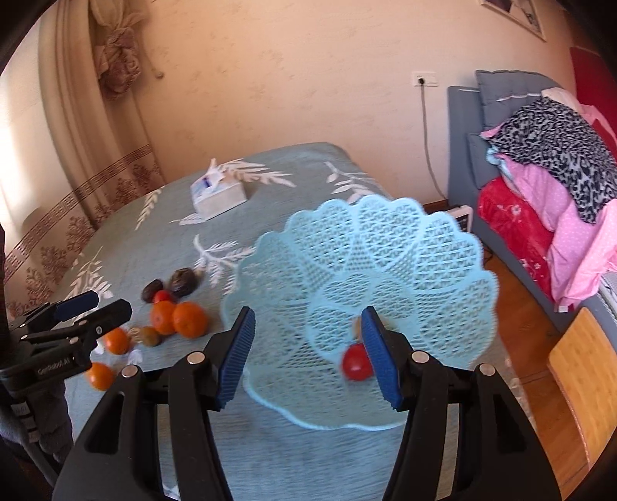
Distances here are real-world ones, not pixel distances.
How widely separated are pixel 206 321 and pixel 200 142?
112.4 cm

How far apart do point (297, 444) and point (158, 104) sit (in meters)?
1.382

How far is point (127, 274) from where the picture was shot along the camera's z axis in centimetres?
34.3

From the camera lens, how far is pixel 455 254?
17.7 centimetres

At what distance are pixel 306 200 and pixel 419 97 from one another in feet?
3.943

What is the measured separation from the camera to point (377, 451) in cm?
11.2

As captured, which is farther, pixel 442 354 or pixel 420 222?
pixel 420 222

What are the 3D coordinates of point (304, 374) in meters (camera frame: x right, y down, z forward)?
(-0.001, 0.095, 0.168)

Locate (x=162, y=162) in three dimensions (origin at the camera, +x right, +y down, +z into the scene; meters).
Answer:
(-0.774, -0.494, 1.052)

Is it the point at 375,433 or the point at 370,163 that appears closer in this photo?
the point at 375,433

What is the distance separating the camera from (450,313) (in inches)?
6.36

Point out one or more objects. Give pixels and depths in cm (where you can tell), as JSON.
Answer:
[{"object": "wooden board", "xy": [582, 377]}, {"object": "red tomato", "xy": [356, 362], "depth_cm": 15.4}, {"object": "light blue lattice basket", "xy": [385, 246], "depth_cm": 23.8}]

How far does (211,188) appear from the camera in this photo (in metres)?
0.398

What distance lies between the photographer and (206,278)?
296 millimetres

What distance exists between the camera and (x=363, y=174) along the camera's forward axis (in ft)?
1.393

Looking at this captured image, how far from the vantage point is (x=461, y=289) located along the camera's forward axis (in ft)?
0.529

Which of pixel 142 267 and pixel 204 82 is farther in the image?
pixel 204 82

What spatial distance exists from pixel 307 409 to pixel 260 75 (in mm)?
1238
